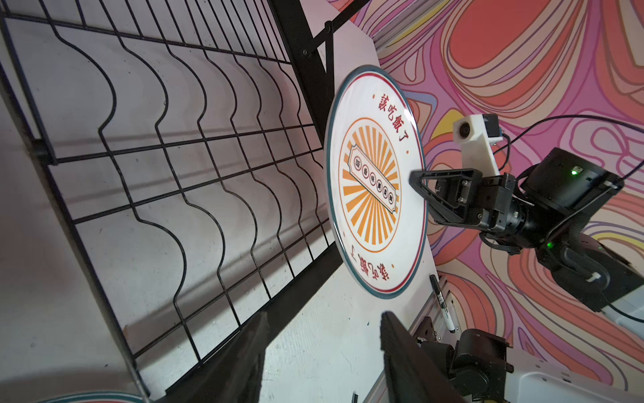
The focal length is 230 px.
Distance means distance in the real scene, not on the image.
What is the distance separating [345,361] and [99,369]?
0.873 feet

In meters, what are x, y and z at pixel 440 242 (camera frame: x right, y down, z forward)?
(0.359, 0.127, 0.695)

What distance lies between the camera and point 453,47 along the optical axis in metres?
0.626

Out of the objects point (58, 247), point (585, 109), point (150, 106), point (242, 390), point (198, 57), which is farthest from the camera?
point (585, 109)

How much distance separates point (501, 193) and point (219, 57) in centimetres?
34.2

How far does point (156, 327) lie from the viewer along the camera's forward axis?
0.170 metres

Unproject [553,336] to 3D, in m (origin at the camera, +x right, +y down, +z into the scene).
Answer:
(0.560, 0.316, 0.550)

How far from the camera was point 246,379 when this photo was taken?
0.239 ft

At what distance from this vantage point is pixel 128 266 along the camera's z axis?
0.165m

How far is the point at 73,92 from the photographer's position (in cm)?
15.7

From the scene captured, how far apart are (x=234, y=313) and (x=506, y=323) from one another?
2.405 ft

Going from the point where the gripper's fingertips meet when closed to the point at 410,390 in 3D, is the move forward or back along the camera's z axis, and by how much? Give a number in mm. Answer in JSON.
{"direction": "back", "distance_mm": 29}

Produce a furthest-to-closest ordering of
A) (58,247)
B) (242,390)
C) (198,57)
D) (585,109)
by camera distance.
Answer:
1. (585,109)
2. (198,57)
3. (58,247)
4. (242,390)

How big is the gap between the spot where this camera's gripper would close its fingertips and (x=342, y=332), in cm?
26.2

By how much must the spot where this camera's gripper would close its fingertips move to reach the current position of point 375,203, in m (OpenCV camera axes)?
(0.049, -0.046, 0.121)

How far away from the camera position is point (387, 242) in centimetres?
22.8

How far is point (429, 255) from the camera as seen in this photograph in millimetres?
632

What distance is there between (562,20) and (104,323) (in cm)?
87.1

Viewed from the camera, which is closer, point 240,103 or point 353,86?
point 353,86

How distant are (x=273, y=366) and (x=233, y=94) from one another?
0.894 feet

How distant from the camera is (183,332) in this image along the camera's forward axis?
0.181m

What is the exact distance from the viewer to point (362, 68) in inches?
7.09

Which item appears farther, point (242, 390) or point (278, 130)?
point (278, 130)

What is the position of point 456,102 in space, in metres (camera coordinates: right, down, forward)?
(0.372, -0.251, 0.634)

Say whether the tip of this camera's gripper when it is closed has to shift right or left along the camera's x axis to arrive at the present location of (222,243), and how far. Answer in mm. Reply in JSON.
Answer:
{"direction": "left", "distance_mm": 95}

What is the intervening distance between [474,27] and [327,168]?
0.716 metres

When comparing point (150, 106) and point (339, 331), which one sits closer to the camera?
point (150, 106)
